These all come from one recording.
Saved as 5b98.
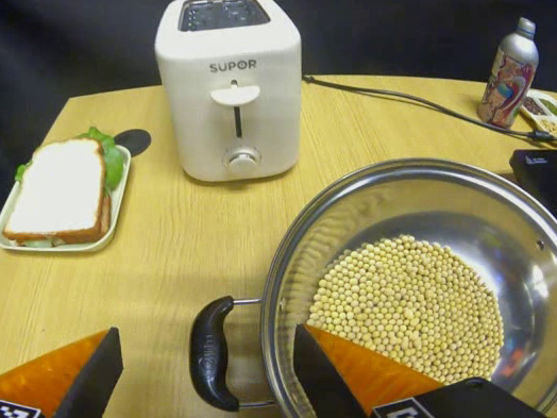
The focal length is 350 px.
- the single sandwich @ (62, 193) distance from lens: 10.6in
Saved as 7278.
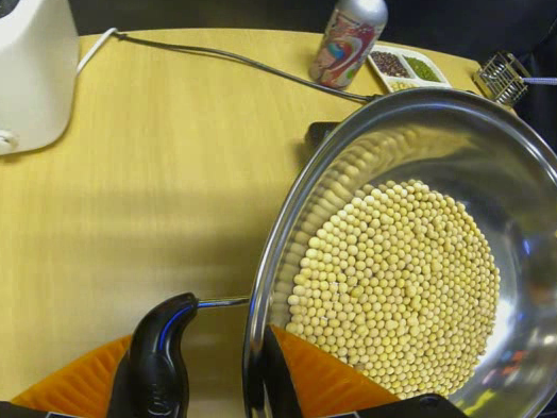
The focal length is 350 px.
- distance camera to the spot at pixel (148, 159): 10.5in
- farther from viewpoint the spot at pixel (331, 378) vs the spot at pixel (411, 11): the spot at pixel (411, 11)
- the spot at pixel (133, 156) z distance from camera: 10.3in
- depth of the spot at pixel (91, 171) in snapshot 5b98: 11.4in
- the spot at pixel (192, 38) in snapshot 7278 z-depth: 13.8in
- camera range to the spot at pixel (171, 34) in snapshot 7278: 13.7in
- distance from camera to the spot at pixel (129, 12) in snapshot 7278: 12.6in
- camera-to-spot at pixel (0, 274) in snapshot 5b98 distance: 9.4in
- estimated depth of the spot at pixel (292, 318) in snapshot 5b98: 8.2in
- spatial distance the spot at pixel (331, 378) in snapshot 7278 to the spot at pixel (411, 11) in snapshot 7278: 22.1in
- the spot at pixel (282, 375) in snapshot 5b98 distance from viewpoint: 5.9in
